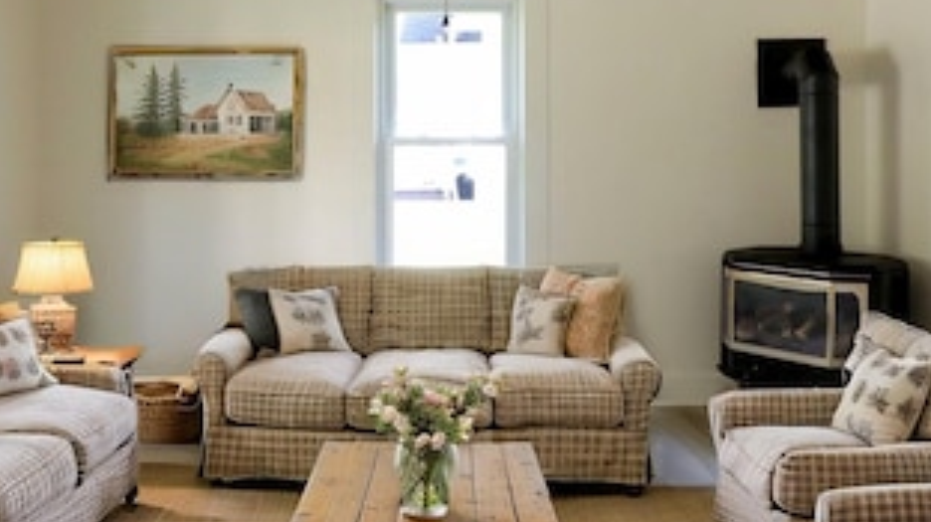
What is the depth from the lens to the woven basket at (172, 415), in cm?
503.5
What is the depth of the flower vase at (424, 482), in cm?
291.8
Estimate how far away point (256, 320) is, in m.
4.992
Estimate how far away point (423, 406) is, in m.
2.918
